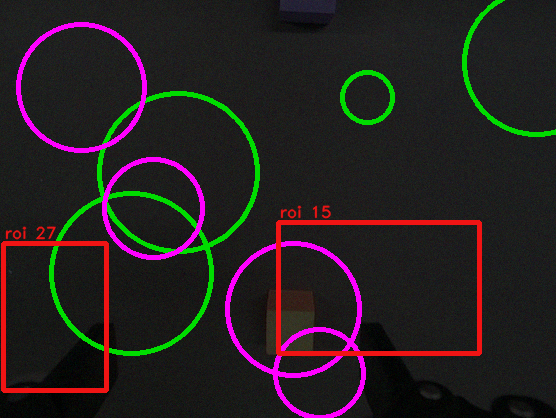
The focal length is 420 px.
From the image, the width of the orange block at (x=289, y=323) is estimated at 0.06 meters.
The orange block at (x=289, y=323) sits 0.52 meters from the camera.
